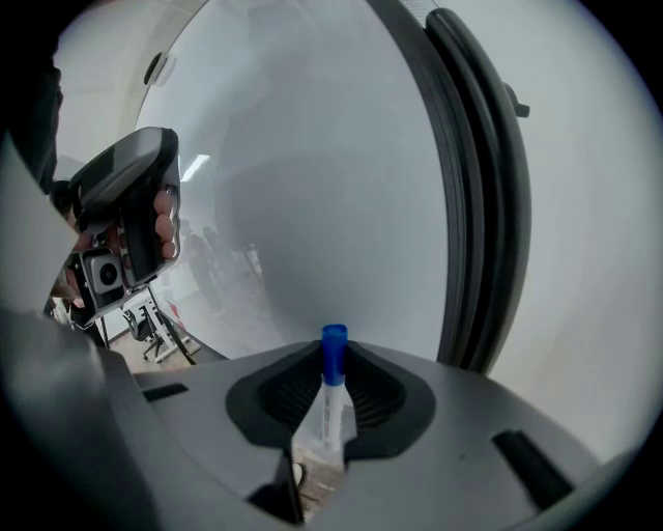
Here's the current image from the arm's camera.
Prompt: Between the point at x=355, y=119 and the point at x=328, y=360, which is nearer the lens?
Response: the point at x=355, y=119

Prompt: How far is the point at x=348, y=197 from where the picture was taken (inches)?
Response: roughly 3.6 inches

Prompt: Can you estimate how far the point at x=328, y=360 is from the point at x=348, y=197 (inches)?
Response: roughly 4.3 inches

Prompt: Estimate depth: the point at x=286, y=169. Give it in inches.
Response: roughly 3.8 inches

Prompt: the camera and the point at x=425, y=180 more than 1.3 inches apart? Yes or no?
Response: yes

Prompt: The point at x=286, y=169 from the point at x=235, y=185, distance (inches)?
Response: roughly 2.0 inches

